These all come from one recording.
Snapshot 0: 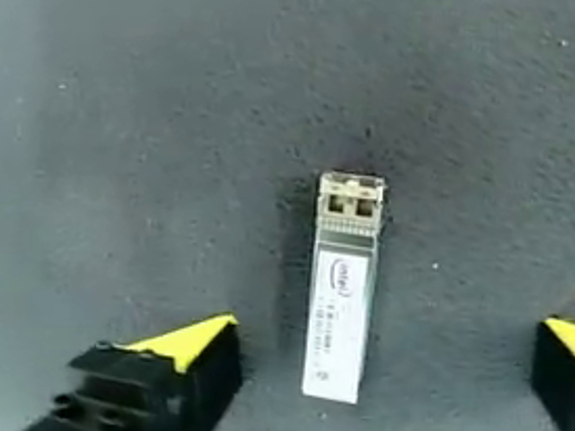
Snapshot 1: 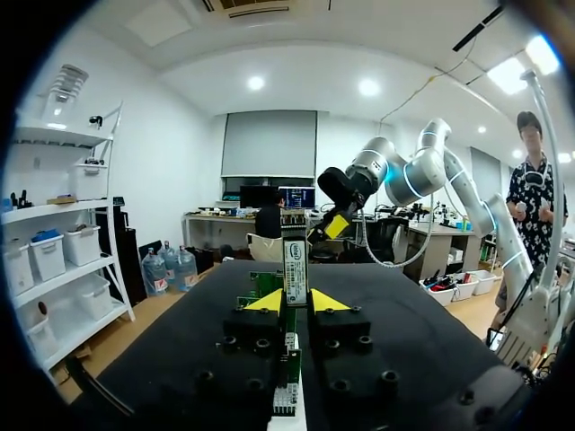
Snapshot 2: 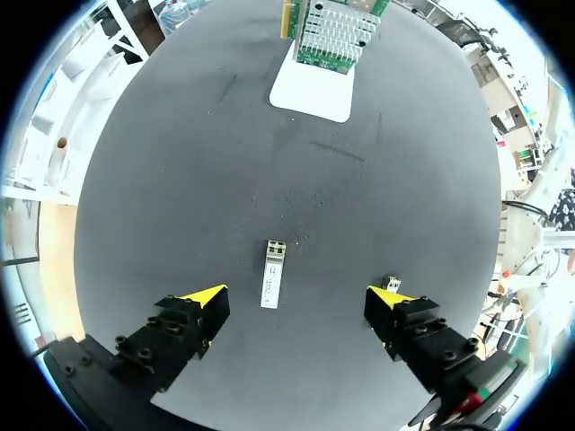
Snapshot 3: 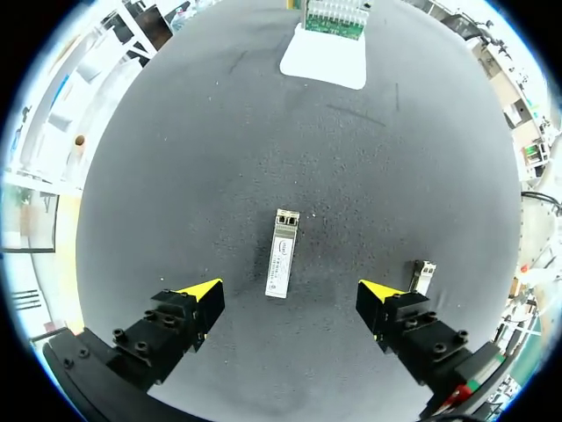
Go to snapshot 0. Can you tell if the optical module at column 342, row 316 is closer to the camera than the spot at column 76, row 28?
yes
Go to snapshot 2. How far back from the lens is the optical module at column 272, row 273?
It's 14.6 cm away.
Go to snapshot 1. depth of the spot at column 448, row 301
Somewhere near 131.6 cm.
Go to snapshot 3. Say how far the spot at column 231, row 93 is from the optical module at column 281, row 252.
14.2 cm
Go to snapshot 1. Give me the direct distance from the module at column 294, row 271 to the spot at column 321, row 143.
330.5 cm
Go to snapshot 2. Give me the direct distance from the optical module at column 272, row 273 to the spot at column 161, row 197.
About 12.5 cm.
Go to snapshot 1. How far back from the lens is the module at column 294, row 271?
Maybe 11.6 cm.
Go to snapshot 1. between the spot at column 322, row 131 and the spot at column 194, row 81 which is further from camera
The more distant is the spot at column 322, row 131.
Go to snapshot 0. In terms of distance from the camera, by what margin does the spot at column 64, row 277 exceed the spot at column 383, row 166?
Roughly 3.3 cm.
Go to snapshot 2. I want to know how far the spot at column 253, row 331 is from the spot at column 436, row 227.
Roughly 22.6 cm.
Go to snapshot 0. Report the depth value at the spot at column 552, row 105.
I'd say 8.9 cm.
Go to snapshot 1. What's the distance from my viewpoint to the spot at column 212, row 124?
Around 304.8 cm.
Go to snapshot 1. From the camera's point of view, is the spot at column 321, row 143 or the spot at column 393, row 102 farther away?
Farther: the spot at column 321, row 143
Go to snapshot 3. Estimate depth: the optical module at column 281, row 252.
I'd estimate 11.4 cm.
